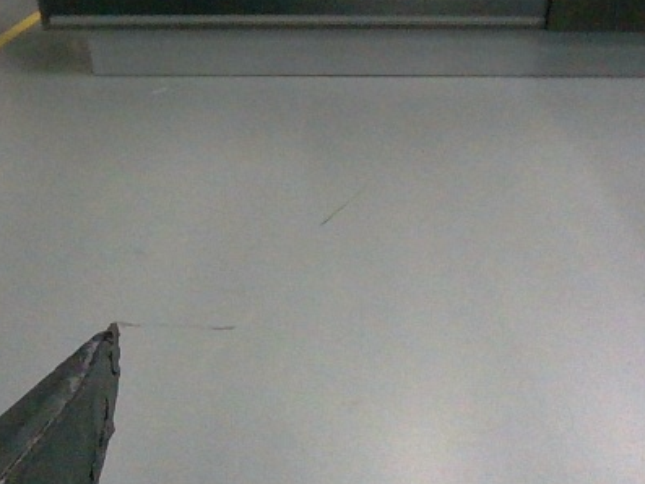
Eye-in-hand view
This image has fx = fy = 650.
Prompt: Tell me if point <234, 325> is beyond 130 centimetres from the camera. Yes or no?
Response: no

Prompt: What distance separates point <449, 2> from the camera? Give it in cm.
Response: Roughly 165.5 centimetres.

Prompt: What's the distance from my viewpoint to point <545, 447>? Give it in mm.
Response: Somewhere near 806 millimetres.

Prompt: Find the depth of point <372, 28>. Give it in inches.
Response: It's 68.3 inches away.

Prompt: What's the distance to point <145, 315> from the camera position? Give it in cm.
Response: Maybe 99.7 centimetres.

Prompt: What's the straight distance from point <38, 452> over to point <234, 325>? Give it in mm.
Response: About 912 millimetres apart.

